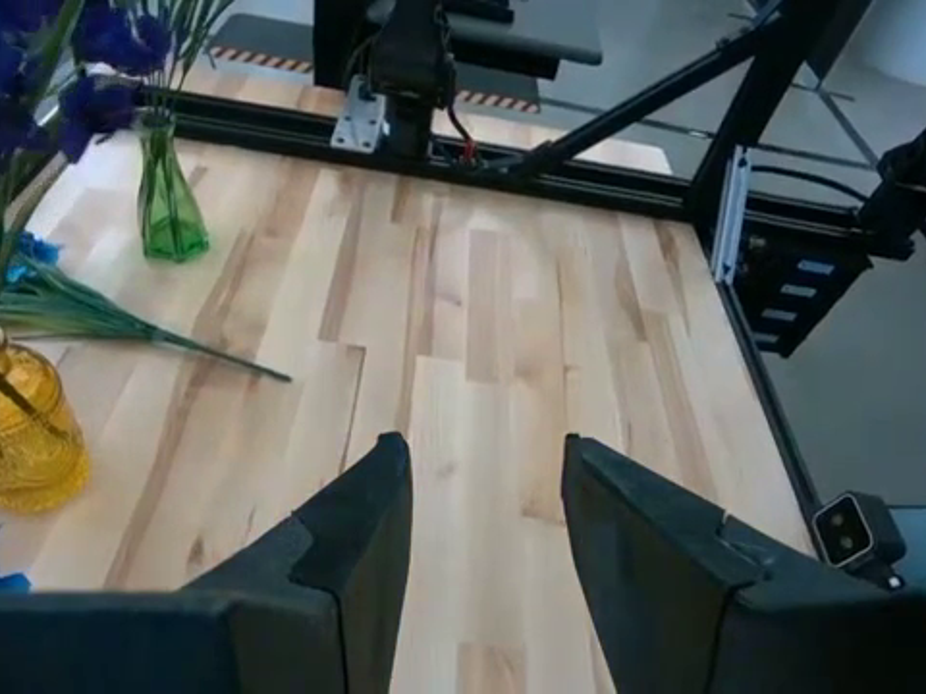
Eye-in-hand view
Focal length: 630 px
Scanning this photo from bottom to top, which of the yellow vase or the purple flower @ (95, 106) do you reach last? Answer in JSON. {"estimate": "the purple flower"}
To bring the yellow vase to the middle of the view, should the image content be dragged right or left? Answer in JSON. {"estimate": "right"}
